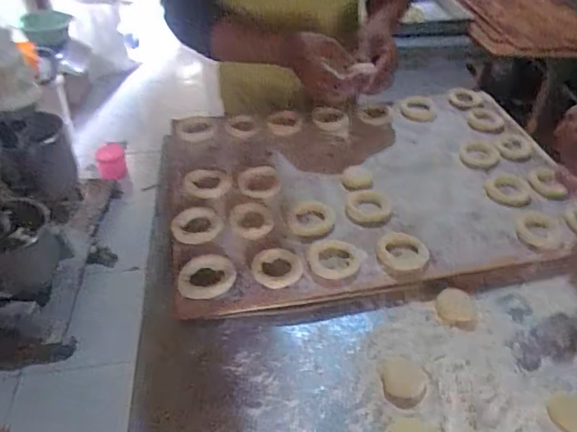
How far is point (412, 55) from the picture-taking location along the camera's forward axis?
6.327 ft

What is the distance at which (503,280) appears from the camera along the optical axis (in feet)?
1.959

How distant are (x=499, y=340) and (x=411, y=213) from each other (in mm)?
207

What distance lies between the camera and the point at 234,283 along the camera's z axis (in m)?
0.572

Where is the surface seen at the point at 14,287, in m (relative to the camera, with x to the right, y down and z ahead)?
(-0.874, 0.227, 1.565)

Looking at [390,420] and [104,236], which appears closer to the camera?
[390,420]

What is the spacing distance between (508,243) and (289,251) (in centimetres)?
29.4

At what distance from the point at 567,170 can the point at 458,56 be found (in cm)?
153.8

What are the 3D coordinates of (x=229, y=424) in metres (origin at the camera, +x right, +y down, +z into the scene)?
(-0.057, 0.201, 0.463)

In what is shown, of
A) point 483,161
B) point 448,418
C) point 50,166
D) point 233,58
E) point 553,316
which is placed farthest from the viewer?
point 50,166

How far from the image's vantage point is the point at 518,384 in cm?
49.5

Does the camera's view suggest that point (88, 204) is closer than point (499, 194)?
No

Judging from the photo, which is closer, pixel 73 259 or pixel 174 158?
pixel 174 158

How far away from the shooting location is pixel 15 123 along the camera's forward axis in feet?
6.022

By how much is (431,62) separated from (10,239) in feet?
5.541

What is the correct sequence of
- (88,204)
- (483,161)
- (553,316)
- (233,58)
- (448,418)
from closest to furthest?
(448,418)
(553,316)
(483,161)
(233,58)
(88,204)

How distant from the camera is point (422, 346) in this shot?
1.736 ft

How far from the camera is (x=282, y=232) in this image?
63.0 centimetres

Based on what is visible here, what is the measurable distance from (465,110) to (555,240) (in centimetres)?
34.7

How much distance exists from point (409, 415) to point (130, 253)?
1.713 m

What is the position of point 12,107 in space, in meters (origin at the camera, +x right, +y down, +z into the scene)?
(-1.001, -0.396, 1.780)

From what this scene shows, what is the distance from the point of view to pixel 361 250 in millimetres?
604

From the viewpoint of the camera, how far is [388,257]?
23.74 inches
